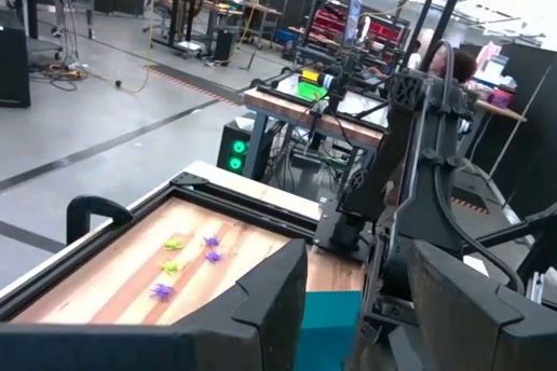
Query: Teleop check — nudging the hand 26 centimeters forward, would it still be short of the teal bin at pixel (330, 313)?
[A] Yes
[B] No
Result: A
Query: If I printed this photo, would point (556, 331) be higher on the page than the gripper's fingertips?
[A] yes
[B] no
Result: B
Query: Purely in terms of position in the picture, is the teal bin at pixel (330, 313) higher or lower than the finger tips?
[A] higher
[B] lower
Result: B
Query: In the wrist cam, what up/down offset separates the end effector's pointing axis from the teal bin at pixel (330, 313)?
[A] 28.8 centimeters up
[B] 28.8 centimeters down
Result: B
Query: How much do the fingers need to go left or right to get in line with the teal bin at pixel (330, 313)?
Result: 0.9 centimeters left
